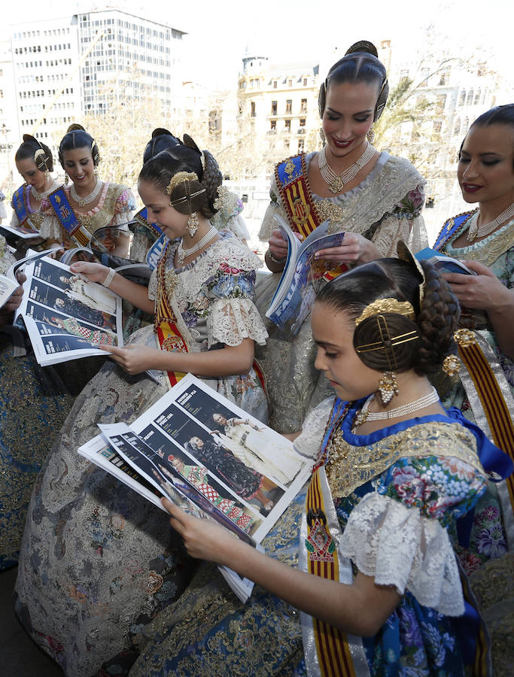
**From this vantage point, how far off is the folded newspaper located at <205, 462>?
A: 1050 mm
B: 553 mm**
A

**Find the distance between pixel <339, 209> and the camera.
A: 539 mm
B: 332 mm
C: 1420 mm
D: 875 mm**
C

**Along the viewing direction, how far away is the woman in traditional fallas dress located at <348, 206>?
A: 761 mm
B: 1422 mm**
B

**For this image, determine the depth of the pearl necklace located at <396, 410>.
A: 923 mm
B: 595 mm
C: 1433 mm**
A

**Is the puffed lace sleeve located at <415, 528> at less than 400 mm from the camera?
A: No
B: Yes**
A

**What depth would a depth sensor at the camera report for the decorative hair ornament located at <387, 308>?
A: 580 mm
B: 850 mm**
B

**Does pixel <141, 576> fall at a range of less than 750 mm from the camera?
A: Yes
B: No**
B

